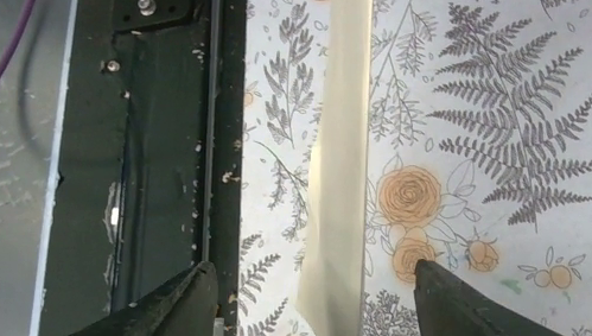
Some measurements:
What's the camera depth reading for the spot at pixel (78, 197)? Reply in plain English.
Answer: 389 millimeters from the camera.
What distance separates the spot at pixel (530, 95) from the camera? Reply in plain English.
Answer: The depth is 317 millimeters.
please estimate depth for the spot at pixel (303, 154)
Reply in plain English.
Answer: The spot at pixel (303, 154) sits about 350 millimeters away.
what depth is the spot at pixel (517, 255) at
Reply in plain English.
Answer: Its depth is about 289 millimeters.
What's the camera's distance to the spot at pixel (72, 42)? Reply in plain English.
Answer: About 441 millimeters.
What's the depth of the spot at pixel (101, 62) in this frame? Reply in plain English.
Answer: Roughly 424 millimeters.
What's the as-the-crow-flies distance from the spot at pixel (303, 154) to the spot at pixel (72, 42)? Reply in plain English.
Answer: My estimate is 231 millimeters.
